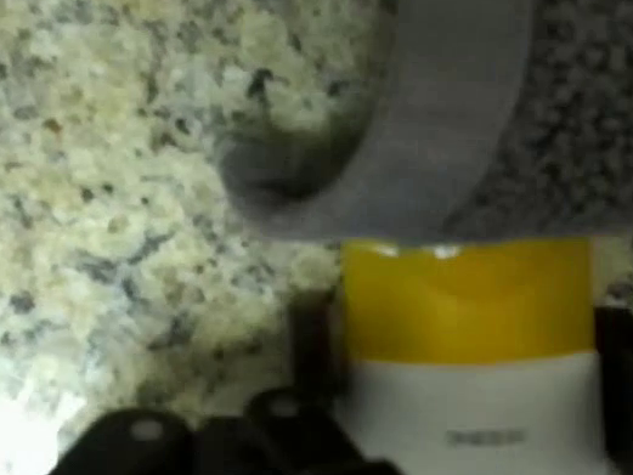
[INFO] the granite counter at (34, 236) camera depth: 6 inches.
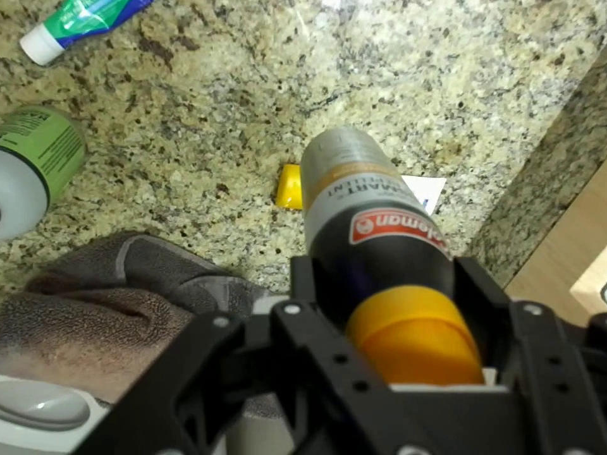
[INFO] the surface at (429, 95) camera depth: 16 inches.
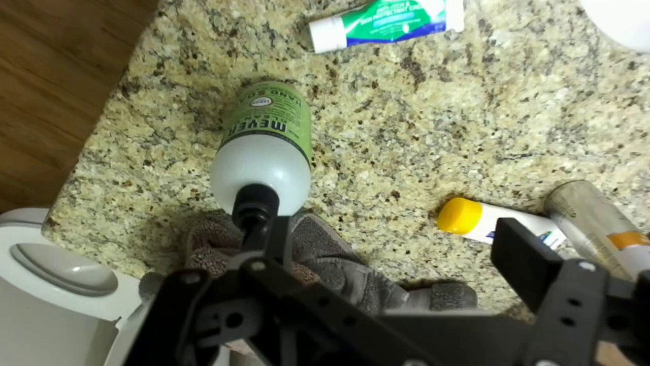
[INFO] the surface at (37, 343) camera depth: 48 inches.
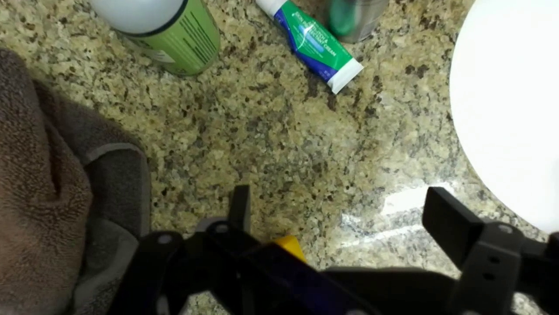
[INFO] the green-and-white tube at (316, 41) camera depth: 11 inches.
